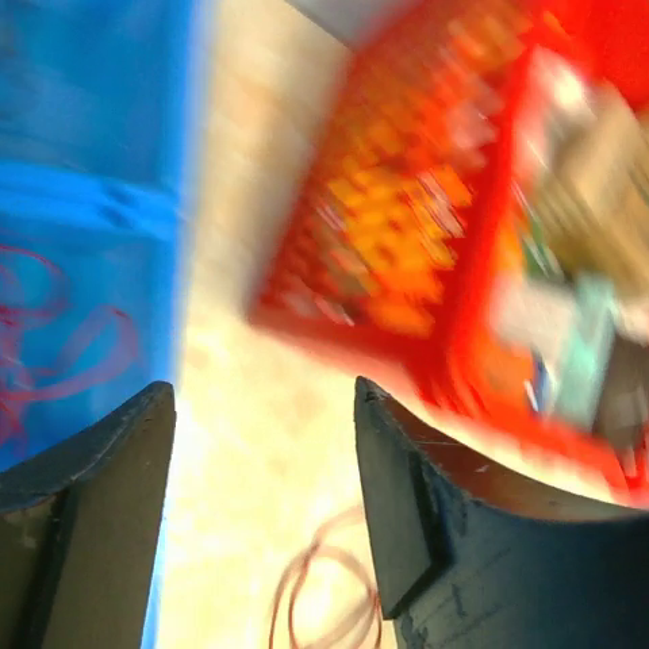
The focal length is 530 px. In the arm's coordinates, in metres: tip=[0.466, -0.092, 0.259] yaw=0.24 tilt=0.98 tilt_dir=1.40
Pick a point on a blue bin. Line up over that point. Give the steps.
Blue bin: at (25, 127)
Where the gripper would land: (85, 353)
Error right in the picture ≈ -0.038 m
Error up in the picture ≈ 0.143 m
Picture right, in the arm's axes = (cos(yaw), sin(yaw)) = (cos(0.24), sin(0.24)) = (0.971, 0.238)
Picture up, in the arm's axes = (-sin(yaw), cos(yaw)) = (-0.238, 0.971)
Move = error right × picture right + error up × picture up = -0.038 × (0.971, 0.238) + 0.143 × (-0.238, 0.971) = (-0.071, 0.130) m
New position = tip + move = (0.466, -0.092) + (-0.071, 0.130) = (0.395, 0.038) m
Length of the move = √((-0.071)² + 0.130²) = 0.148 m
Lined up to begin with (within 0.02 m)? 0.148 ≥ 0.02, so no
